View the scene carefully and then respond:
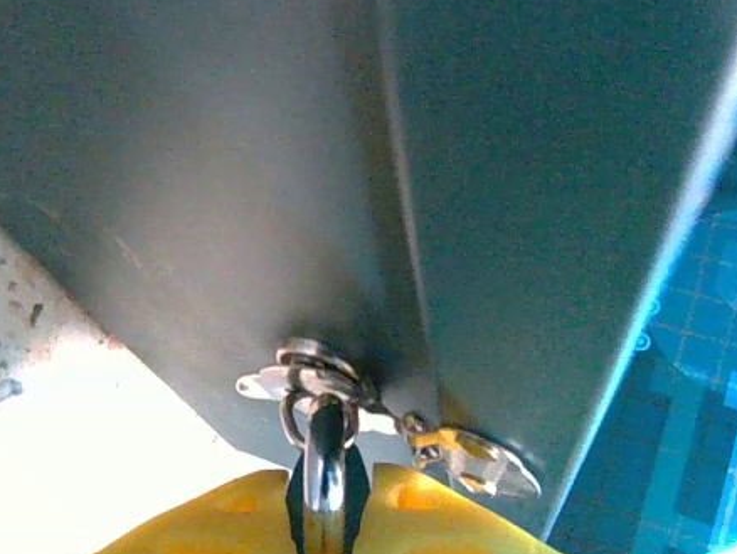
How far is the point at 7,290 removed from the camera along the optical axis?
89 mm

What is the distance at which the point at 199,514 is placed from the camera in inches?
2.95

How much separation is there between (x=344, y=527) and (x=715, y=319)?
66.4cm

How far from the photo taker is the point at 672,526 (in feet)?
2.023

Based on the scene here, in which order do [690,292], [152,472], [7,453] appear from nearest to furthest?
[7,453] < [152,472] < [690,292]

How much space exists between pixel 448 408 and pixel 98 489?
0.248 feet

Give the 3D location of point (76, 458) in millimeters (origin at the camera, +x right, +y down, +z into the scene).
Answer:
(-52, 32, 113)

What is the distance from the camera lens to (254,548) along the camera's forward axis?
69mm

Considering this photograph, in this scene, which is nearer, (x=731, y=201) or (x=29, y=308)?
(x=29, y=308)

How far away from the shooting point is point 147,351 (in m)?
0.113

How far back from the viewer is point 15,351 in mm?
93

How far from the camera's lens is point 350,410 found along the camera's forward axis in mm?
85

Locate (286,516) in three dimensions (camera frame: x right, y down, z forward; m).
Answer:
(-0.010, 0.028, 0.077)

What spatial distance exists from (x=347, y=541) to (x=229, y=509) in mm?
15

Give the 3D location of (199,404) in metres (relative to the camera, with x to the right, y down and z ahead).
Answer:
(-0.035, 0.027, 0.134)

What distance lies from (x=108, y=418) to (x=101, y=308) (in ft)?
0.091

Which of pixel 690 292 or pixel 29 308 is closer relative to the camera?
pixel 29 308

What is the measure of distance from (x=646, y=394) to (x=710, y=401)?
54mm

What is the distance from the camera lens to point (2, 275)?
3.44 inches

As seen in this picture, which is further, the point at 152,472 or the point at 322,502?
the point at 152,472

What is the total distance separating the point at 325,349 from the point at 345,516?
2.0cm

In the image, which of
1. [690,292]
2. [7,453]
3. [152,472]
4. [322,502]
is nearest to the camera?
[322,502]

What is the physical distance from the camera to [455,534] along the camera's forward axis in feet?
0.239
